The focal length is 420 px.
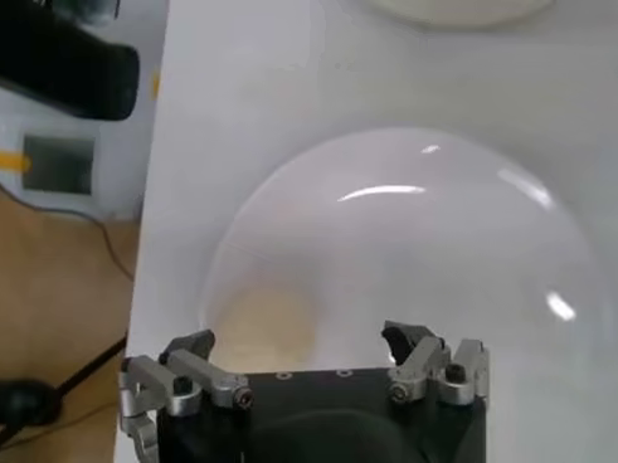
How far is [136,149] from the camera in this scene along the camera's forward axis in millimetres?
852

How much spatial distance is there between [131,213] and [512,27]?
0.780 metres

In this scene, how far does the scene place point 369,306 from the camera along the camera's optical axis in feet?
1.132

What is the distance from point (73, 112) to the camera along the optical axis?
0.817 meters

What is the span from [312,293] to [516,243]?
0.560 ft

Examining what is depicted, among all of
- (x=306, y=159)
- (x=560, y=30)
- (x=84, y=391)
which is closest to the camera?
(x=306, y=159)

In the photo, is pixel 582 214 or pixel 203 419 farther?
pixel 582 214

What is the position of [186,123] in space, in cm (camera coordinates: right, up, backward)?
(-10.7, 9.4, -35.7)

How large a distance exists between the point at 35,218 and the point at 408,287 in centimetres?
112.1

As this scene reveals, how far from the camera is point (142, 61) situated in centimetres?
88.2

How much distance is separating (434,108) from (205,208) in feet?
0.705

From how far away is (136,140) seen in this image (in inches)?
33.57

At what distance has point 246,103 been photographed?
1.185 ft

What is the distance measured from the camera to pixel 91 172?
2.762 feet

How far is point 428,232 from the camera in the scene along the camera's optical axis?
1.148 feet

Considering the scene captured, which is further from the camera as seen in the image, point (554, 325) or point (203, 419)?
point (554, 325)

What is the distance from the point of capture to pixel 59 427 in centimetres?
104.6

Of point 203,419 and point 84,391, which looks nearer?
point 203,419

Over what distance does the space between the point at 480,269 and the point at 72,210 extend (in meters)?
0.822

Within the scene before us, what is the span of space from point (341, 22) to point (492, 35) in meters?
0.132

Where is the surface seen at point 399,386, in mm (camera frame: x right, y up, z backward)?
(32, -55, -148)

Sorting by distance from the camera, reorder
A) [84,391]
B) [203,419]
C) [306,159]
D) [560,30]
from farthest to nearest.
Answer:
[84,391]
[560,30]
[306,159]
[203,419]

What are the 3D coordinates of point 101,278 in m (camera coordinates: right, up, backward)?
(-0.567, -0.128, -1.085)
